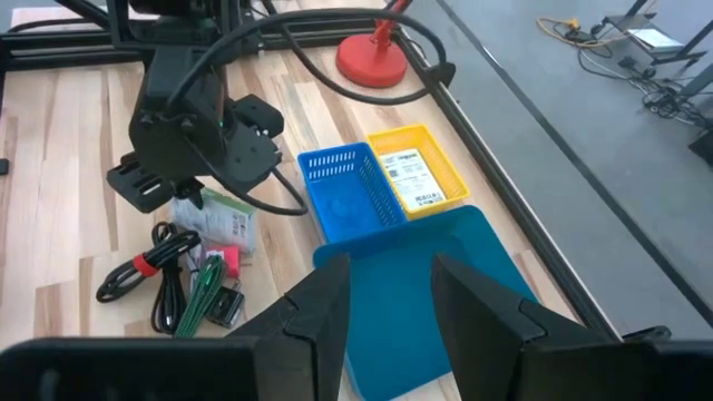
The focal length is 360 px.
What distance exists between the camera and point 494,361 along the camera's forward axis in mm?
69

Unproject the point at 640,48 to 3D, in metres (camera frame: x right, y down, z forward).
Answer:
(2.190, -1.206, 2.780)

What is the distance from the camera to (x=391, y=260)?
1.718 feet

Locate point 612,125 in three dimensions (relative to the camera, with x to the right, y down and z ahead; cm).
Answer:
(166.7, -51.4, 235.0)

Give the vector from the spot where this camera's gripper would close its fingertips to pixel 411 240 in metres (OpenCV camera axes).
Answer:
(0.069, 0.035, 0.426)

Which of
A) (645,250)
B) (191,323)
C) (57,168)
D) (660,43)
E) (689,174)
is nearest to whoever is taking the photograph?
(191,323)

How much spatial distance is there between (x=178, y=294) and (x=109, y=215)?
0.539ft

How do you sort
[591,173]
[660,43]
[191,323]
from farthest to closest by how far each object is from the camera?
[660,43] → [591,173] → [191,323]

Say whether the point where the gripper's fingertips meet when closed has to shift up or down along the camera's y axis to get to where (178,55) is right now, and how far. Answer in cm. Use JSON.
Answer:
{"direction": "up", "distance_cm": 12.0}

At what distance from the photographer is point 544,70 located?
100.62 inches

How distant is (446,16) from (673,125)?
1770mm

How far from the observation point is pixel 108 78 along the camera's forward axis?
24.38 inches

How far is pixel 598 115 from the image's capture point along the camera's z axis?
7.823ft

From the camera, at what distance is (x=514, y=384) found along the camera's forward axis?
0.062 metres

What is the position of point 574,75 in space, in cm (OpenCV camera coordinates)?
(156.7, -93.1, 259.9)

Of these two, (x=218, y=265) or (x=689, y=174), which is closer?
(x=218, y=265)

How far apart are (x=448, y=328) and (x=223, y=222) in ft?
1.310

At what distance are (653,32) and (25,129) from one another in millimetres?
3836

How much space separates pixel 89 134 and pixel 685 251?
2.497 meters

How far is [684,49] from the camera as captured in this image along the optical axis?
265.7 centimetres

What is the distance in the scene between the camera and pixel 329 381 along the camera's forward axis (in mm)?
73

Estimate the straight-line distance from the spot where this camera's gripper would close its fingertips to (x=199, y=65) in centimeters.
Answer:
19.2

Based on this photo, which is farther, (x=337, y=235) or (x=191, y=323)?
(x=337, y=235)

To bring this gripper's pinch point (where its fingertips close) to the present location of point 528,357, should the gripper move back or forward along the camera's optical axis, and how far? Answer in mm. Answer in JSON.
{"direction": "back", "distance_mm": 52}

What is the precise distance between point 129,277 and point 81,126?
29.3cm

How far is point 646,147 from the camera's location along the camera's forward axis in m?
2.279

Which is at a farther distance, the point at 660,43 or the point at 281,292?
the point at 660,43
